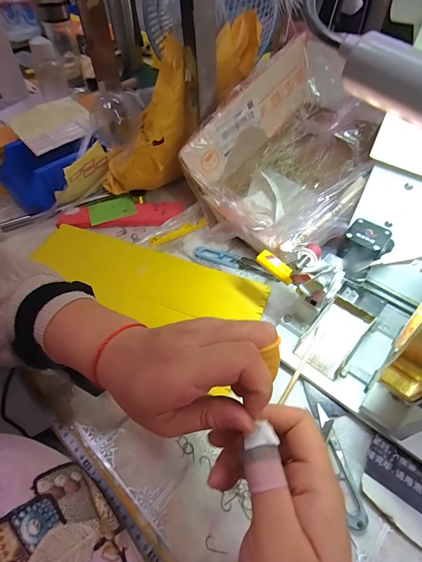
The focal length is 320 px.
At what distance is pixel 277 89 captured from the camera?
1.435 ft

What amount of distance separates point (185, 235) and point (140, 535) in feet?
1.24

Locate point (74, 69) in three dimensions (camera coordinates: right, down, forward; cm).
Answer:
(-41.1, -63.5, 95.0)

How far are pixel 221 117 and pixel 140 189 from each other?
0.19 metres

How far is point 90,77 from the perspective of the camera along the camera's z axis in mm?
969

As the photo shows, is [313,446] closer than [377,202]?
Yes

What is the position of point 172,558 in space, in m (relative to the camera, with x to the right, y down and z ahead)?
(-0.032, 0.233, 0.266)

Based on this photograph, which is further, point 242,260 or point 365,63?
point 242,260

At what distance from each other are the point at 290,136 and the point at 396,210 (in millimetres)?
196

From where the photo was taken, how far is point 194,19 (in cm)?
33.6

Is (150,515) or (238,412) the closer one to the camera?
(238,412)

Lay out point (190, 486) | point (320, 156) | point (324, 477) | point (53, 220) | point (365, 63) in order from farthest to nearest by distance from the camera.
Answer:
point (53, 220) > point (320, 156) > point (190, 486) > point (324, 477) > point (365, 63)

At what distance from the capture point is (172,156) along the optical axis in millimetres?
487

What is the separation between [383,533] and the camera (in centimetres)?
27.2

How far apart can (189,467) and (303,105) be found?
482 mm

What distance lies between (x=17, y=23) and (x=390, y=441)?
5.656 ft

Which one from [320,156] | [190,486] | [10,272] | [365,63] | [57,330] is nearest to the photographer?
[365,63]

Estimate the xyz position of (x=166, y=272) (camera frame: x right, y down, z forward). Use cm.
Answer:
(-6.3, -1.2, 44.9)

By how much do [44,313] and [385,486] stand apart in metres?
0.33

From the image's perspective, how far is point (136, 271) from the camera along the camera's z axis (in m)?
0.46

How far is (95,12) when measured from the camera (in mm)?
645

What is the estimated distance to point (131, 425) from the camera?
329 millimetres

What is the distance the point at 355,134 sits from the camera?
1.283 feet
